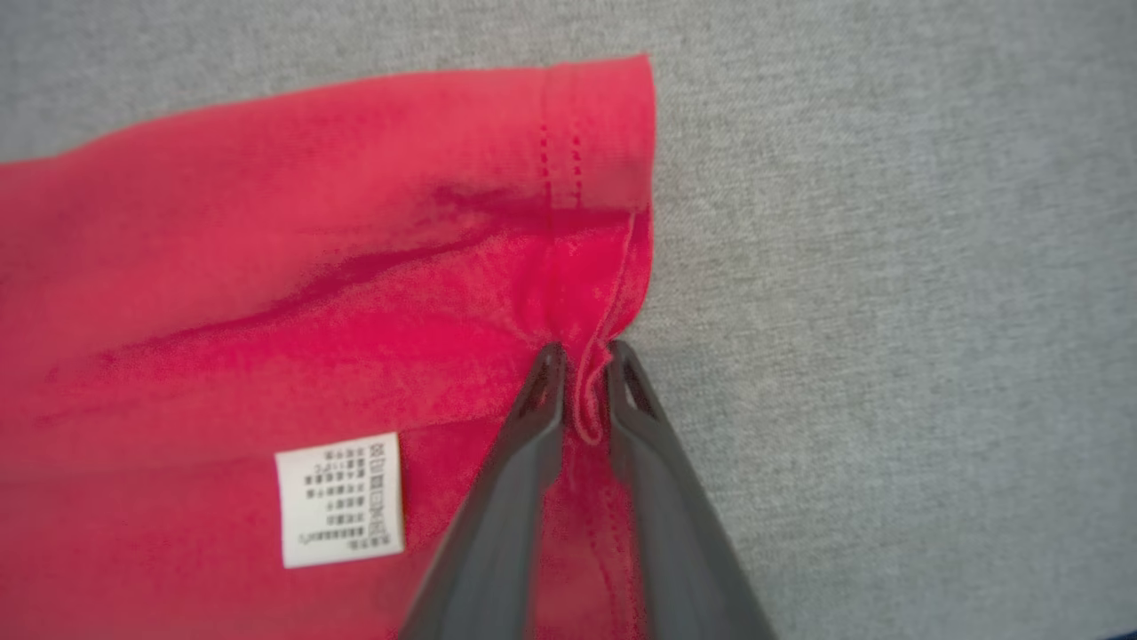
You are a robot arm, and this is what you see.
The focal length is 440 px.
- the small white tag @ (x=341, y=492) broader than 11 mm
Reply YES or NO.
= YES.
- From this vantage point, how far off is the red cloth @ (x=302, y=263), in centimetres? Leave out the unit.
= 8.5
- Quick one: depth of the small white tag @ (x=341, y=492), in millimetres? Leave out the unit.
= 90
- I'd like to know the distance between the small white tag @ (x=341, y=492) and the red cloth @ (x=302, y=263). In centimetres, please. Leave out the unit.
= 4.7
